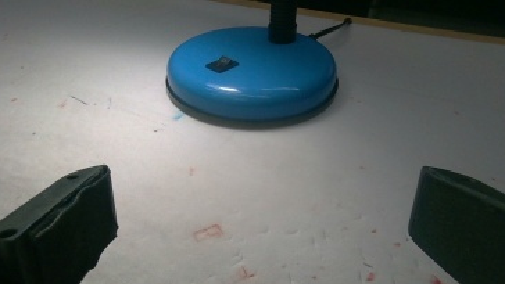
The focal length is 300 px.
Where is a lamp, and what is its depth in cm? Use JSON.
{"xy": [253, 74], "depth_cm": 21.8}
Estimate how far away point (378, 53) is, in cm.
30.8
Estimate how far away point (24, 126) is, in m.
0.215
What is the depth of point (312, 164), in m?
0.185
